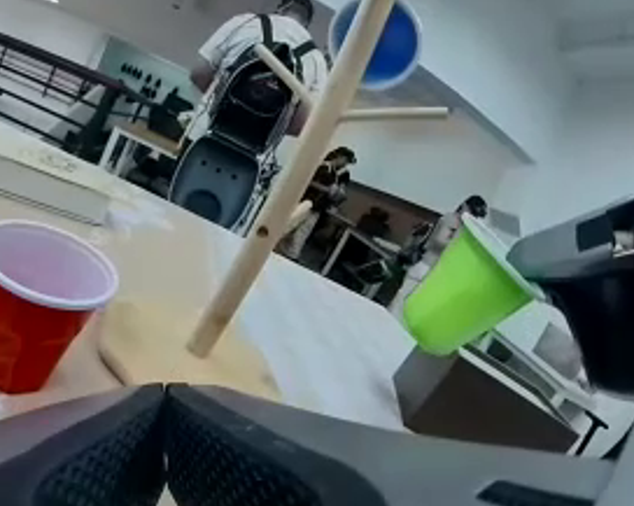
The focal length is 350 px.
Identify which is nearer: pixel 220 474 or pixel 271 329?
pixel 220 474

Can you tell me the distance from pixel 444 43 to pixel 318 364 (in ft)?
11.56

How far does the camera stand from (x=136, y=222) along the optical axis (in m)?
0.49

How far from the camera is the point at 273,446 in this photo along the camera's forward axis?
0.08m

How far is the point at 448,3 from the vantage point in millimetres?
2966

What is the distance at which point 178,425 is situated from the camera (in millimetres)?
94

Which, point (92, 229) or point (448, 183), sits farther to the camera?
point (448, 183)

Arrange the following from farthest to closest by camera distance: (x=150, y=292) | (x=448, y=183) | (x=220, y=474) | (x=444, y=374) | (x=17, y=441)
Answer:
(x=448, y=183)
(x=444, y=374)
(x=150, y=292)
(x=220, y=474)
(x=17, y=441)

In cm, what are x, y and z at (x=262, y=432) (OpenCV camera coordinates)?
(-1.1, 4.4, 8.4)

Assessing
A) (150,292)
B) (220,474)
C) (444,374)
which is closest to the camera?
(220,474)

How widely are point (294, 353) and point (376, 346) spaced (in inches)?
9.37

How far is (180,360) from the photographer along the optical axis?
252 mm

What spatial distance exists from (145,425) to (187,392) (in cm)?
1.6

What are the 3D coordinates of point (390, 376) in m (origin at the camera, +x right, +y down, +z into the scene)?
(0.109, 0.173, 0.529)

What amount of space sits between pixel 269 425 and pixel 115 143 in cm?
265.8

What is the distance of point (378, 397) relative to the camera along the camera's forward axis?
44.4 centimetres

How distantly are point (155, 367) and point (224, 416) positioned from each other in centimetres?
16.8

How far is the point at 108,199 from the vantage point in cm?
39.1

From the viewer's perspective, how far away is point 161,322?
27.8 cm

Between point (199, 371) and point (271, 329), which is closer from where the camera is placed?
point (199, 371)

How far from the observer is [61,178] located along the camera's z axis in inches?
13.28

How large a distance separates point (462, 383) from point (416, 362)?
0.284ft

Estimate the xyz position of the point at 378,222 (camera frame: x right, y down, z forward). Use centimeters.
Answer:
(84.6, -40.3, 512.9)
